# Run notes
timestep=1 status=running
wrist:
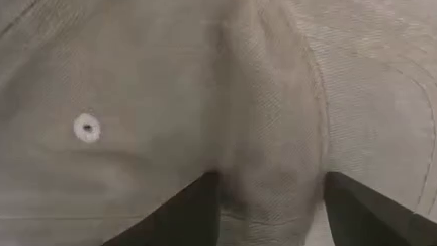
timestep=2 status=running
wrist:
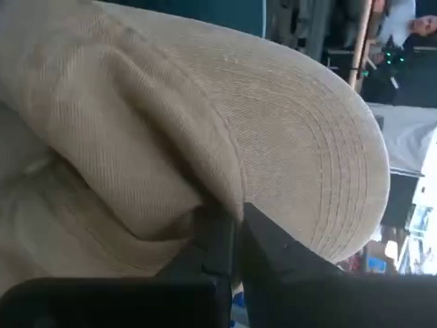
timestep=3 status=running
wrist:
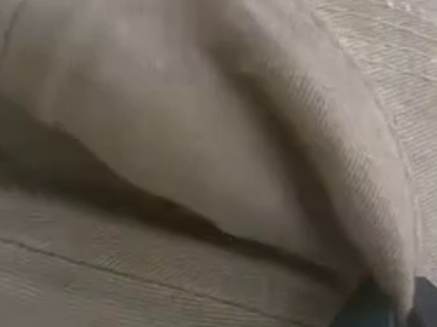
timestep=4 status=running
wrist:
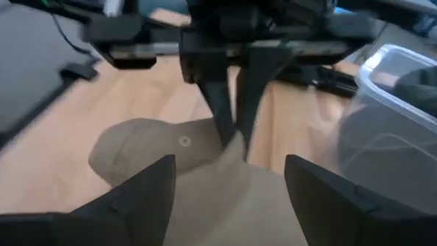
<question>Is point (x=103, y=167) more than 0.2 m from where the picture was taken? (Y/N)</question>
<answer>N</answer>
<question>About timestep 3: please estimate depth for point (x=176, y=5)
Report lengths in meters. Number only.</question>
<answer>0.105</answer>
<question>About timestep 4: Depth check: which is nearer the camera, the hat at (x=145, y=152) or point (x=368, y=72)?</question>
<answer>hat at (x=145, y=152)</answer>
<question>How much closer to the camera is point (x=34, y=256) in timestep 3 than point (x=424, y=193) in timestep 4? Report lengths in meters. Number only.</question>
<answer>0.163</answer>
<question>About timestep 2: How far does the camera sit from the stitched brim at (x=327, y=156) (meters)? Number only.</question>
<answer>0.123</answer>
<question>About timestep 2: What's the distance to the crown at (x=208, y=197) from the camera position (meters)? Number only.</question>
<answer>0.105</answer>
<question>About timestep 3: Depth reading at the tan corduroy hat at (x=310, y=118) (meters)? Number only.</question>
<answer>0.099</answer>
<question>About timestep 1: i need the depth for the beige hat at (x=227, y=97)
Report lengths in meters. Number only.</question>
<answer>0.107</answer>
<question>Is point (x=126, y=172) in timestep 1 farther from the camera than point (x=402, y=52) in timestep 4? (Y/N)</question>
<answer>N</answer>
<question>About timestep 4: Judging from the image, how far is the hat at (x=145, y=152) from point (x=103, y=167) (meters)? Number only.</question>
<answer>0.034</answer>
